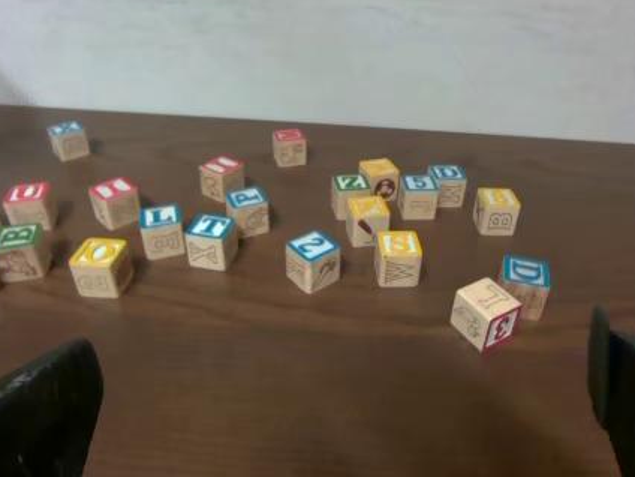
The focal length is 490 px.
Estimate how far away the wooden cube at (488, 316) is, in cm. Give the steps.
Actual size ≈ 4.6 cm
Edge pixels: (460, 288), (509, 337)
Size in the image = sqrt((509 - 460)^2 + (337 - 288)^2) = 69 px
Distance = focal length * actual size / size in the image = 490 * 4.6 / 69 = 32.7 cm
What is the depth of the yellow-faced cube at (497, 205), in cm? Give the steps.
Actual size ≈ 4.0 cm
Edge pixels: (497, 188), (497, 234)
Size in the image = 234 - 188 = 46 px
Distance = focal length * actual size / size in the image = 490 * 4.0 / 46 = 42.6 cm
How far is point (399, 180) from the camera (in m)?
0.444
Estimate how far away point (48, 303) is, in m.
0.335
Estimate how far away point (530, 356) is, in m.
0.311
